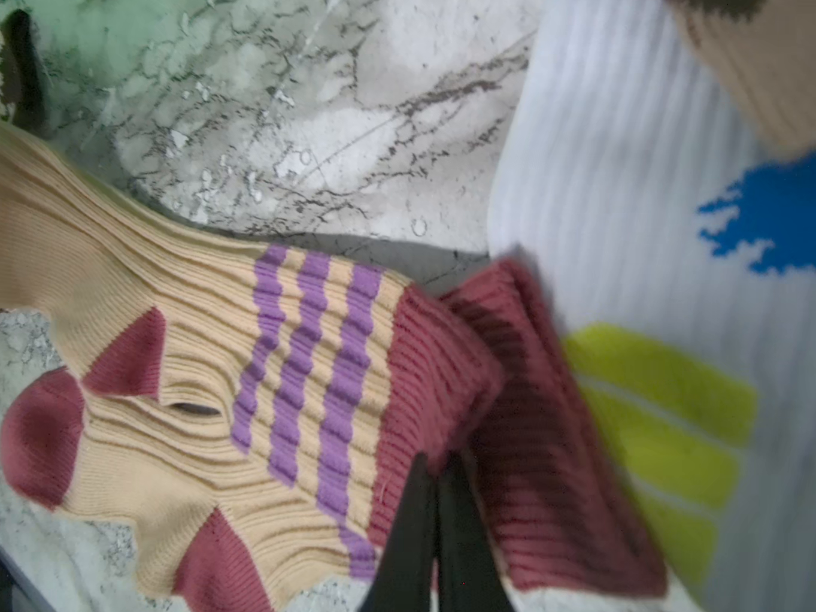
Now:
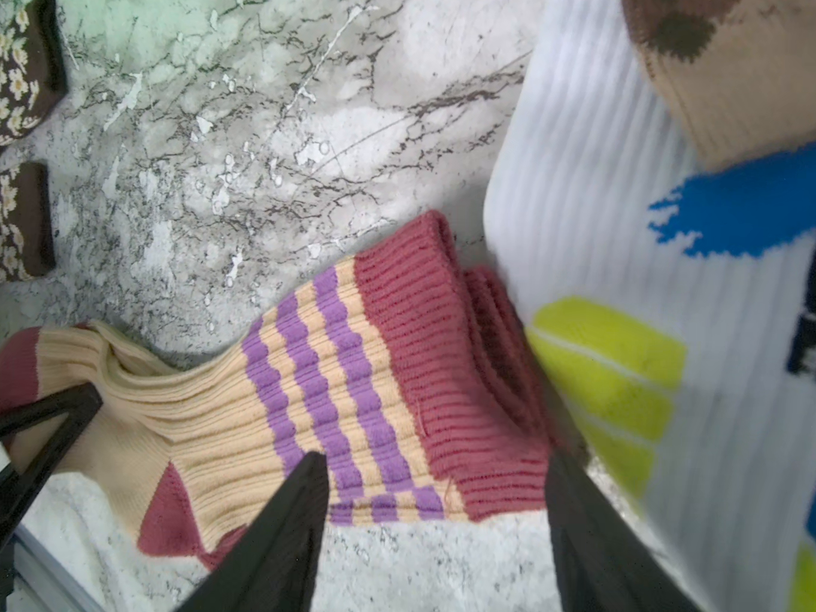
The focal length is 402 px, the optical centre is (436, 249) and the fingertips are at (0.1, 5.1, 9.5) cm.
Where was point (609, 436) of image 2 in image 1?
[654, 501]
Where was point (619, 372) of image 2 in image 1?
[667, 422]
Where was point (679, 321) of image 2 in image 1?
[748, 358]
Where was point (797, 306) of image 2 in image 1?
out of view
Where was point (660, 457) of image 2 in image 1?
[725, 532]
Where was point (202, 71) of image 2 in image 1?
[174, 80]
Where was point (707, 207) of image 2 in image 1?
[779, 207]
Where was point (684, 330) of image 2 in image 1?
[755, 371]
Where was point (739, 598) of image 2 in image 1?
out of view
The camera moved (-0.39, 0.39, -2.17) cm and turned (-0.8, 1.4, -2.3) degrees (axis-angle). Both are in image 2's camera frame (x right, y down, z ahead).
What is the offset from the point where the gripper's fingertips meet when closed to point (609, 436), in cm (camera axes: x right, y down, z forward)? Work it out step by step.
Same point in image 1: (654, 501)
Lens distortion: small
With the camera's turn undone = (654, 501) rotated by (0.8, -1.4, 2.3) degrees = (630, 498)
Shift in y = 498 − 436 = 62 px
Pixels from centre = 498 − 249 = 249 px
Depth = (focal length × move down − pixels from centre × move ahead) / shift = (402 × 0.39 − 249 × (-2.17)) / 62 = (156.78 − (-540.33)) / 62 = 697.11 / 62 = 11.2 cm
Right of the camera ≈ 4.8 cm
Down from the camera ≈ 4.9 cm
Offset = (right, down, depth) − fingertips = (4.8, 4.9, 11.2) − (0.1, 5.1, 9.5) = (4.7, -0.2, 1.7) cm
If I closed now, would that point be between the fingertips? no
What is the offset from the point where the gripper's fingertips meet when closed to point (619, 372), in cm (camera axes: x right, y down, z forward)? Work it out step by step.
Same point in image 1: (667, 422)
Lens distortion: small
With the camera's turn undone = (667, 422) rotated by (0.8, -1.4, 2.3) degrees = (646, 422)
Shift in y = 422 − 372 = 50 px
Pixels from centre = 422 − 249 = 173 px
Depth = (focal length × move down − pixels from centre × move ahead) / shift = (402 × 0.39 − 173 × (-2.17)) / 50 = (156.78 − (-375.41)) / 50 = 532.19 / 50 = 10.6 cm
Right of the camera ≈ 4.8 cm
Down from the camera ≈ 3.0 cm
Offset = (right, down, depth) − fingertips = (4.8, 3.0, 10.6) − (0.1, 5.1, 9.5) = (4.7, -2.1, 1.1) cm
If I closed now, would that point be between the fingertips? no
